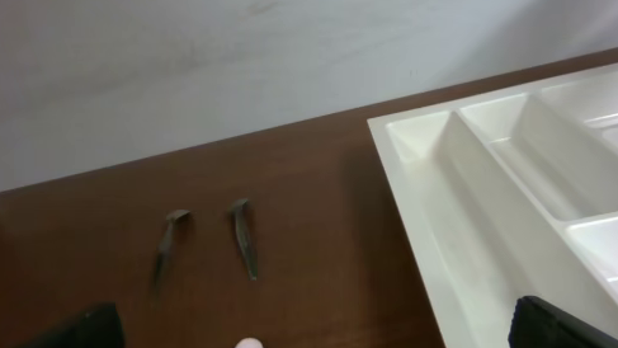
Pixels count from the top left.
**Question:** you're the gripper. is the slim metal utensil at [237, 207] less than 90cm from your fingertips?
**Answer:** yes

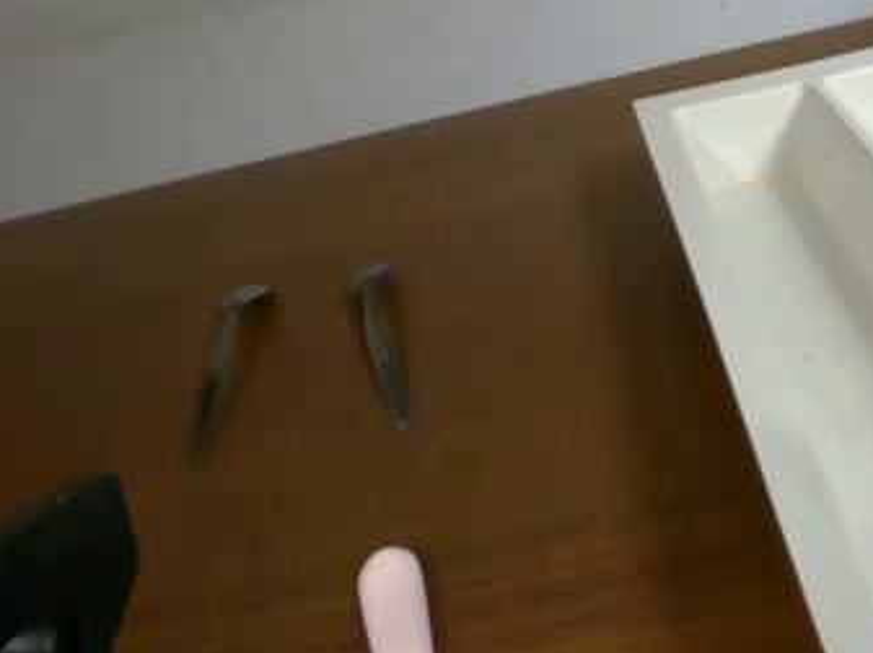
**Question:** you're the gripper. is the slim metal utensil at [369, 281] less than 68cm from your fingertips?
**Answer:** yes

